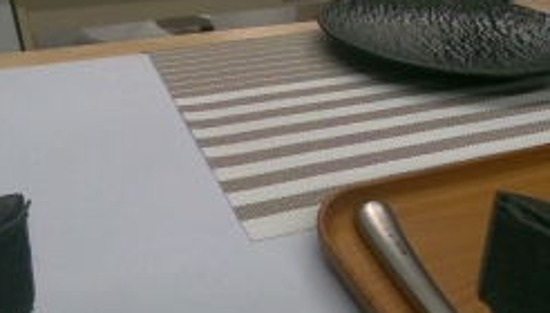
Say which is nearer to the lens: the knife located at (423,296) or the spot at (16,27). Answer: The knife located at (423,296)
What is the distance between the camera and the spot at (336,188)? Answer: Approx. 10.1 in
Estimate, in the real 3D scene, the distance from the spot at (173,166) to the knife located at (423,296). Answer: Approx. 5.6 in
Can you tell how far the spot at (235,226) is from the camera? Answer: Approx. 8.8 in
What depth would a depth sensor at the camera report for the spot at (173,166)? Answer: Approx. 10.4 in
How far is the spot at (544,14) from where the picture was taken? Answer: Approx. 18.3 in
